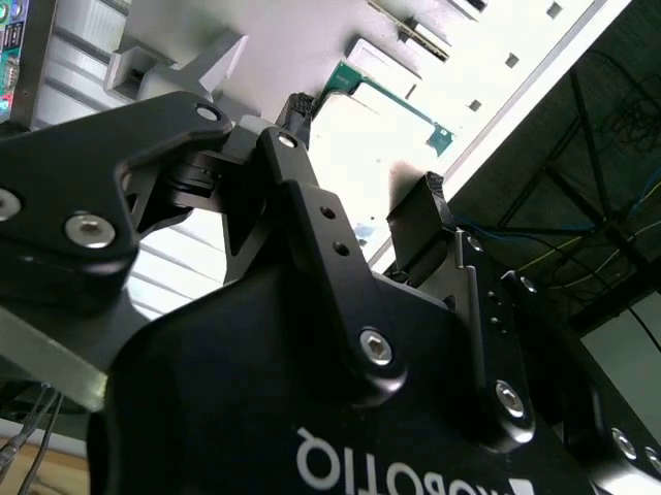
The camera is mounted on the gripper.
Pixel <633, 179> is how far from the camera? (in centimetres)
The camera is 126.3 centimetres from pixel <633, 179>.
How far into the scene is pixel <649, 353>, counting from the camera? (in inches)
Somewhere near 43.2 inches.
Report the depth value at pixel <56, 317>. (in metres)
Around 0.060 metres.
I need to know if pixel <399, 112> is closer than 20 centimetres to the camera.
Yes
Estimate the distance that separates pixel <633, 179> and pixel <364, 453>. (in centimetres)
My estimate is 154.8 centimetres.
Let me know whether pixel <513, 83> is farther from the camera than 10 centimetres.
Yes
